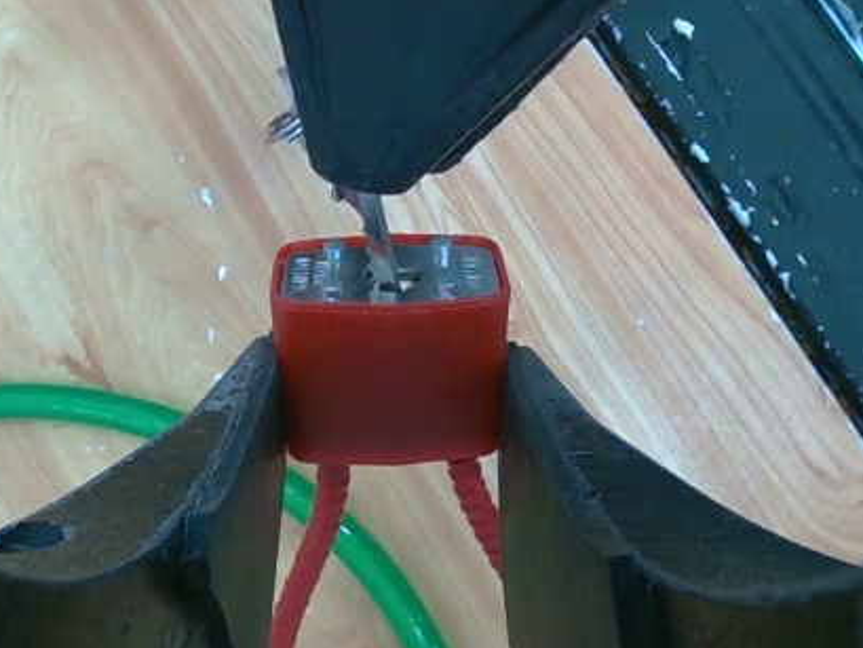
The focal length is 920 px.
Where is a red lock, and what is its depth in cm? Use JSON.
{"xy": [393, 361], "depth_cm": 12.7}
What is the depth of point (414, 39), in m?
0.097
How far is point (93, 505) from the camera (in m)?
0.082
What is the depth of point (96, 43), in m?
0.318
